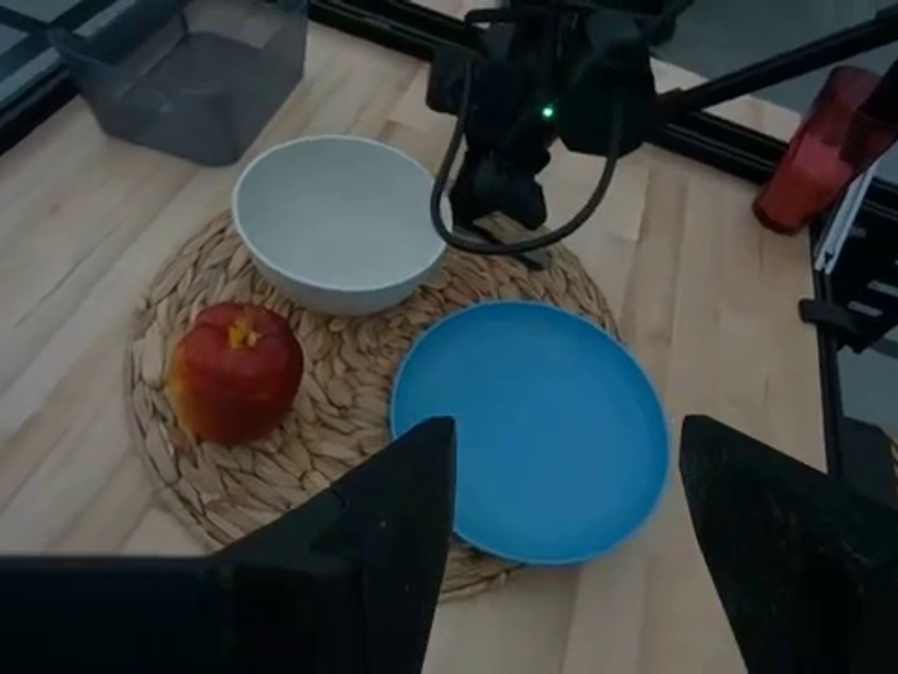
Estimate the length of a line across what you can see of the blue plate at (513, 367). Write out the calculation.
Actual size ≈ 19.7 cm
Edge pixels: (461, 312), (610, 548)
Size in the image = sqrt((610 - 461)^2 + (548 - 312)^2) = 279 px
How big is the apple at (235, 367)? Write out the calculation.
Actual size ≈ 8.4 cm
Edge pixels: (217, 442), (251, 306)
Size in the image = sqrt((251 - 217)^2 + (442 - 306)^2) = 140 px
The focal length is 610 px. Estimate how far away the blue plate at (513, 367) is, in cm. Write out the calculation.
Distance = focal length * actual size / size in the image = 610 * 19.7 / 279 = 43.1 cm
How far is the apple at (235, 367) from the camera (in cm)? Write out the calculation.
Distance = focal length * actual size / size in the image = 610 * 8.4 / 140 = 36.6 cm
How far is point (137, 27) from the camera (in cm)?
55.7
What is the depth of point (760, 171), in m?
0.714
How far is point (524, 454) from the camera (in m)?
0.434
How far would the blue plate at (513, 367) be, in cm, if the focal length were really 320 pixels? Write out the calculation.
Distance = focal length * actual size / size in the image = 320 * 19.7 / 279 = 22.6 cm
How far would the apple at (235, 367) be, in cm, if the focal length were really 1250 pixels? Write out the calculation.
Distance = focal length * actual size / size in the image = 1250 * 8.4 / 140 = 75.0 cm
